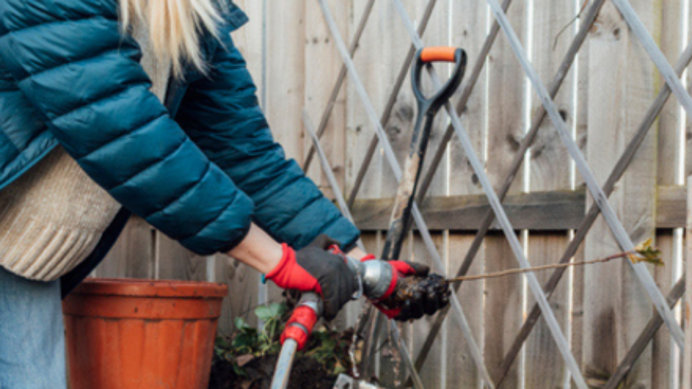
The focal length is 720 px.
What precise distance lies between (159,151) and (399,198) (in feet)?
2.85

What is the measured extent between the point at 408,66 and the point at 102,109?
1.48 meters

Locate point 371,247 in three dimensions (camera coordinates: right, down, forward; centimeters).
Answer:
(10, 20, 271)

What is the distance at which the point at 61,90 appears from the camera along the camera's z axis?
1.16 meters

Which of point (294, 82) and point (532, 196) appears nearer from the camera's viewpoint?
point (532, 196)

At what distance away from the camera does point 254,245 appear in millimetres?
1360

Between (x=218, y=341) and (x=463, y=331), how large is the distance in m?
0.92

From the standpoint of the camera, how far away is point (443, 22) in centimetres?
245

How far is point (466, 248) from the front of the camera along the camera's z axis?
7.72ft

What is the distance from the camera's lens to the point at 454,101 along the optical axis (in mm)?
2295

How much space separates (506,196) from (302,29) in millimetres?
1263

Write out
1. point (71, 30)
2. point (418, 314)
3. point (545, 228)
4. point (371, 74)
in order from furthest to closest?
1. point (371, 74)
2. point (545, 228)
3. point (418, 314)
4. point (71, 30)

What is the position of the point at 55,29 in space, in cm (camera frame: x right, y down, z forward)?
(-45, -26, 116)

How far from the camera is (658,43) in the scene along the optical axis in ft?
6.08

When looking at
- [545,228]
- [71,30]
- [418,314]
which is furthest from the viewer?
[545,228]

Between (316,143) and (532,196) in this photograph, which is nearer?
(532,196)

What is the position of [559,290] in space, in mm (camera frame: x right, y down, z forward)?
(632, 285, 2083)

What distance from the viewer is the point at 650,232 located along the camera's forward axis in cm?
181

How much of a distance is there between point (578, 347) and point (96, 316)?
1.34 metres

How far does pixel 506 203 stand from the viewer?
2.19 meters

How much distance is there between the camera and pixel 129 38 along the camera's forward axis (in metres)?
1.29

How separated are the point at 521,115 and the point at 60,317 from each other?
4.62 feet

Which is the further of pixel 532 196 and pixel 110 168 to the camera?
pixel 532 196
